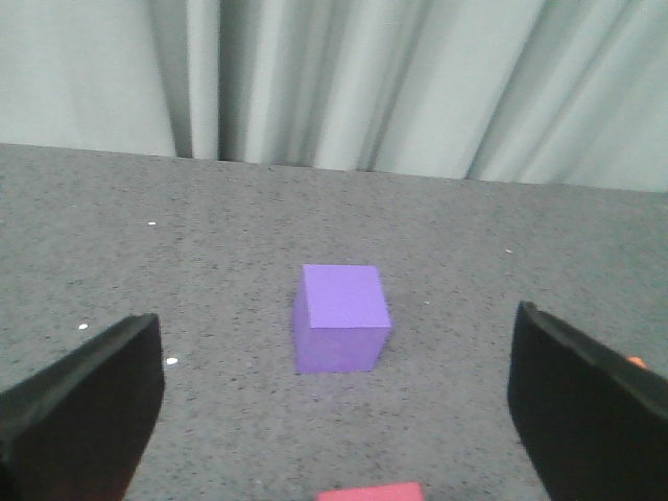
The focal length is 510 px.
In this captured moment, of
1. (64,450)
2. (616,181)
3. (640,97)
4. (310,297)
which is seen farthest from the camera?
(616,181)

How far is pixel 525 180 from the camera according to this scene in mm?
659

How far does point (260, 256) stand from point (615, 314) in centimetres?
35.3

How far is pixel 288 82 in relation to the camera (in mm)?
548

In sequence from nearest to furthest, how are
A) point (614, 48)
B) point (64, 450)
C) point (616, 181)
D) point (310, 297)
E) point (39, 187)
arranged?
1. point (64, 450)
2. point (310, 297)
3. point (39, 187)
4. point (614, 48)
5. point (616, 181)

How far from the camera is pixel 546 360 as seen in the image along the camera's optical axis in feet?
0.291

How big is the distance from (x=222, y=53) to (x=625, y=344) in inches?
18.98

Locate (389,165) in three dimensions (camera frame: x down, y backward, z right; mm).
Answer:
(-77, -638, 69)

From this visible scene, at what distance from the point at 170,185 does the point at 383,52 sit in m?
0.258

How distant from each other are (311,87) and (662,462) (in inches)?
21.22

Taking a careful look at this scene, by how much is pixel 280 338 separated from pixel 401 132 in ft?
1.002

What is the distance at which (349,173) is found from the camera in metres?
0.603

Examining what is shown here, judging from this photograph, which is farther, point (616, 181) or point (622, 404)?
point (616, 181)

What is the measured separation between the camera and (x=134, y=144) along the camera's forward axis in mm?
550

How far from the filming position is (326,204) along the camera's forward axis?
1.815 feet

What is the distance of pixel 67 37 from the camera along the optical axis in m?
0.465

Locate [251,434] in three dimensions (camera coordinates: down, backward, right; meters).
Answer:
(0.143, -0.355, -0.058)

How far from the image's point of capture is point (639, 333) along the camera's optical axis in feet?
1.630

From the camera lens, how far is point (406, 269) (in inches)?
19.80

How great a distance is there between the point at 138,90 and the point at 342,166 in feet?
0.779

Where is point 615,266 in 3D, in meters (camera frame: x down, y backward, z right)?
(0.043, -0.566, 0.307)

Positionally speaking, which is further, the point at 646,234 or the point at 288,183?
the point at 646,234

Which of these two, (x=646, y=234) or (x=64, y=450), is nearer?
(x=64, y=450)
